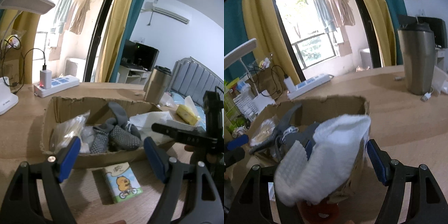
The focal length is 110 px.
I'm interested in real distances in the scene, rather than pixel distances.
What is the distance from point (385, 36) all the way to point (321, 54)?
1.782 m

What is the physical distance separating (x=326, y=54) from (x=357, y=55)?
0.731 meters

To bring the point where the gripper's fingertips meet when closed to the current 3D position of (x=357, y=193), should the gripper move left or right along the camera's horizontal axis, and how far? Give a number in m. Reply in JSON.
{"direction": "right", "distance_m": 0.022}

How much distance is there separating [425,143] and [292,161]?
0.586 ft

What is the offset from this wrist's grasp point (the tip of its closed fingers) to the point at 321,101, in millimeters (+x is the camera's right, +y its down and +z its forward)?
(-28, -54, 46)

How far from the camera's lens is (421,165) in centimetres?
5.9

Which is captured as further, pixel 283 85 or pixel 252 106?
pixel 283 85

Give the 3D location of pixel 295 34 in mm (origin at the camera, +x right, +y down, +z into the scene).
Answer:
(-851, -1589, 1627)

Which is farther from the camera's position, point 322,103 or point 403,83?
point 403,83

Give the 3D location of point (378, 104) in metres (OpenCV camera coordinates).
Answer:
(0.094, -0.018, 0.225)

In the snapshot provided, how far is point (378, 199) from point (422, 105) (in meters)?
0.200

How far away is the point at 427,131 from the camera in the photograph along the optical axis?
0.128 meters

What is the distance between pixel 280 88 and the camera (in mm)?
494

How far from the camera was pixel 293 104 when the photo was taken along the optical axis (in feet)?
0.685

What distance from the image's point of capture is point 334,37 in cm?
195.5

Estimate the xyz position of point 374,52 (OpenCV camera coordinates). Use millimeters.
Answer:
(417, -655, 985)

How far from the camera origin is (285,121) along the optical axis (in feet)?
0.529

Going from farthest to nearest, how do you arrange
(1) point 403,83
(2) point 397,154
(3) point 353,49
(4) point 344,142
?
(3) point 353,49 → (1) point 403,83 → (2) point 397,154 → (4) point 344,142

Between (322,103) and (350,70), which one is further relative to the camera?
(350,70)

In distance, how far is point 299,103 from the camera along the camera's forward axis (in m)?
0.199

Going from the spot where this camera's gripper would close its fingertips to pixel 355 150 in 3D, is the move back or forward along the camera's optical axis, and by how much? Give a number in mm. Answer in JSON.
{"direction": "back", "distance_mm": 37}

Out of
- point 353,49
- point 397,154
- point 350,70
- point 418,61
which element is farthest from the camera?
point 350,70

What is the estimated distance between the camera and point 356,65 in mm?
2409

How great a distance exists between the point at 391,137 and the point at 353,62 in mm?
2540

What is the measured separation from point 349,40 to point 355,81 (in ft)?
7.405

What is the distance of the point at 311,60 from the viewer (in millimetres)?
2123

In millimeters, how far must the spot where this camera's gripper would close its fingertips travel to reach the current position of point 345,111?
55
